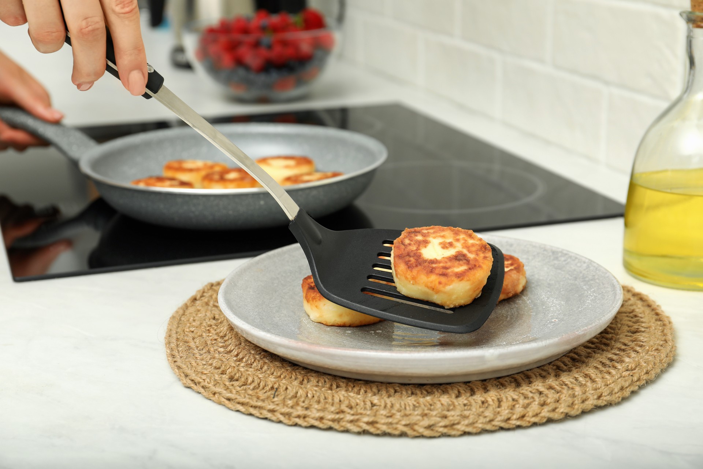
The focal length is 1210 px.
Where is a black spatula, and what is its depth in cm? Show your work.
Pixel: (340, 248)
Endpoints: (66, 41), (463, 332)
Apparent size = sqrt((463 - 66)^2 + (332 - 41)^2) = 492 px
True size ≈ 32.6 cm
Depth = focal length * true size / apparent size = 1210 * 32.6 / 492 = 80.2 cm
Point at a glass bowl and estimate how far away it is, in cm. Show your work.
Pixel: (260, 55)
Endpoints: (185, 51), (327, 60)
Apparent size = sqrt((327 - 185)^2 + (60 - 51)^2) = 142 px
True size ≈ 19.2 cm
Depth = focal length * true size / apparent size = 1210 * 19.2 / 142 = 163.6 cm
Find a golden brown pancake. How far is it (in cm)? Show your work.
Pixel: (441, 264)
Endpoints: (391, 259), (490, 270)
Apparent size = sqrt((490 - 391)^2 + (270 - 259)^2) = 100 px
True size ≈ 6.3 cm
Depth = focal length * true size / apparent size = 1210 * 6.3 / 100 = 76.2 cm
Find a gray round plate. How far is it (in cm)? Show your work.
Pixel: (415, 350)
Endpoints: (233, 325), (612, 316)
Apparent size = sqrt((612 - 233)^2 + (325 - 316)^2) = 379 px
True size ≈ 24.6 cm
Depth = focal length * true size / apparent size = 1210 * 24.6 / 379 = 78.5 cm
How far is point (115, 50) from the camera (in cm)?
81.0
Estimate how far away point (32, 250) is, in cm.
100.7
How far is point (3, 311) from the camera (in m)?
0.88
